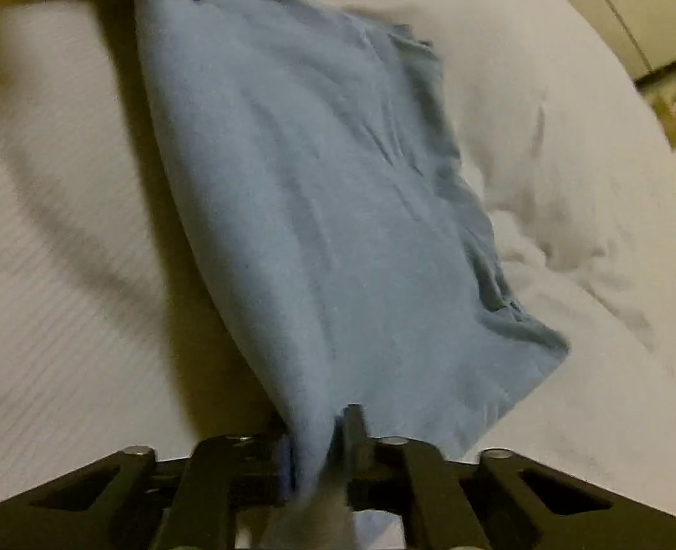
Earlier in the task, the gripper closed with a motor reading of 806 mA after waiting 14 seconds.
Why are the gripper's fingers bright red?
They aren't red; the gripper's fingers are black.
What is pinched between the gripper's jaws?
A piece of blue fabric
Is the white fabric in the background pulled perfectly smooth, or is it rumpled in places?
It is rumpled in places, with visible creases and folds.
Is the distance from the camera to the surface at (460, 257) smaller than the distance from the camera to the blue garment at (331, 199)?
No
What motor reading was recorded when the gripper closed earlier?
806 mA
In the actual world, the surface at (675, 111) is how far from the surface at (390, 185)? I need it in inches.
Approximately 62.5 inches
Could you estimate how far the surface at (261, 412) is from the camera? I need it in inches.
Approximately 6.7 inches
